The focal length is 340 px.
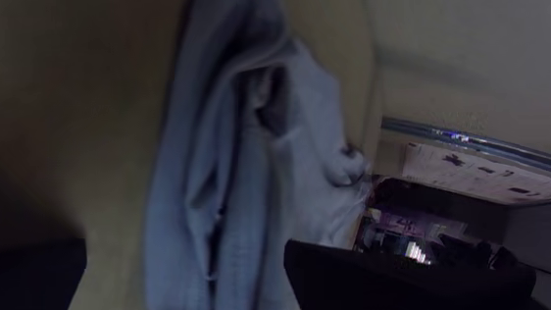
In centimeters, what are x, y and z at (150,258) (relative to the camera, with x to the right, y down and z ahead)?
(-5.4, 4.6, 13.8)

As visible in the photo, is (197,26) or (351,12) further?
(351,12)

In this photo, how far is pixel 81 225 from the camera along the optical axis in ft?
0.34

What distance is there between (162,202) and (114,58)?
6.4cm

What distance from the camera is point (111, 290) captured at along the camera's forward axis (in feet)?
0.40

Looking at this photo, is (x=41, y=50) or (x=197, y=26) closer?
(x=41, y=50)

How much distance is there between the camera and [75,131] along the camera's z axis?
0.314ft

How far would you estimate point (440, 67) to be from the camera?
2.120 feet

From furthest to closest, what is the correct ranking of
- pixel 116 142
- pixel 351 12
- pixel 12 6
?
pixel 351 12
pixel 116 142
pixel 12 6

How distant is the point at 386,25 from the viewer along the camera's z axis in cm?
55.4

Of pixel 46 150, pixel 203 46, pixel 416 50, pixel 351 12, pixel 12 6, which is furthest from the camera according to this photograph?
pixel 416 50

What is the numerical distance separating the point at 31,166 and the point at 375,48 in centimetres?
67.6

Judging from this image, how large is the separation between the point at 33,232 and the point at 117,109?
52mm

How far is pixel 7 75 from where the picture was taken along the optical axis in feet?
0.23

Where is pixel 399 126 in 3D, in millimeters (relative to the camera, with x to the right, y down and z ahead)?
(434, -98, 1117)

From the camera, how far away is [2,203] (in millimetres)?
73

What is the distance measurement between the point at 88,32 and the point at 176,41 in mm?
45

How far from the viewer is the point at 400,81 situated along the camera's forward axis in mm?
787

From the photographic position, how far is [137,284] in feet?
0.45

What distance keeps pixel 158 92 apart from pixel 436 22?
1.737ft

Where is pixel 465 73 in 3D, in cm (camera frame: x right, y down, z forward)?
(41.9, -16.9, 63.1)

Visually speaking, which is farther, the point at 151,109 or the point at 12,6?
the point at 151,109

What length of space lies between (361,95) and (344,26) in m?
0.20
